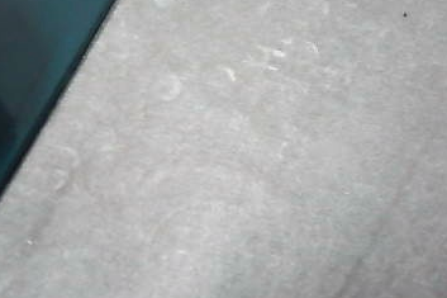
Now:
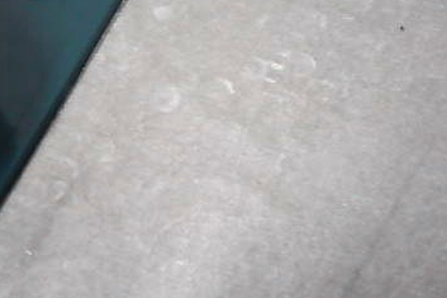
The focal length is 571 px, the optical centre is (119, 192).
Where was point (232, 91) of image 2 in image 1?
[233, 79]
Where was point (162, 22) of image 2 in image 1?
[163, 9]
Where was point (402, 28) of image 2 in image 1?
[405, 15]
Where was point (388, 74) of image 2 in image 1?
[391, 61]
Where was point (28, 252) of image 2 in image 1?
[29, 242]
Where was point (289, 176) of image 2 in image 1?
[291, 165]
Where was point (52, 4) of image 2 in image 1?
out of view
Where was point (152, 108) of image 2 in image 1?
[153, 96]
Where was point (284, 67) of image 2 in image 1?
[286, 55]
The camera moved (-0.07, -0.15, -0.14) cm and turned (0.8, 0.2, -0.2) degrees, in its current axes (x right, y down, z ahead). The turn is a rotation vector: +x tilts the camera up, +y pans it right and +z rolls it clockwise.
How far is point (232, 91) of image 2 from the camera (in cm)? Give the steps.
In image 1: (233, 79)
Lens distortion: small
Corrected for the turn = (233, 79) rotated by (-0.8, -0.2, 0.2) degrees = (231, 88)
Disparity in y = 88 − 91 = -3 px, too small to triangulate
Depth by eye ≈ 28.4 cm
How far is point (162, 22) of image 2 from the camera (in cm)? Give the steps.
In image 1: (163, 9)
Lens distortion: small
Corrected for the turn = (163, 9) rotated by (-0.8, -0.2, 0.2) degrees = (161, 18)
Disparity in y = 18 − 22 = -4 px, too small to triangulate
Depth by eye ≈ 30.6 cm
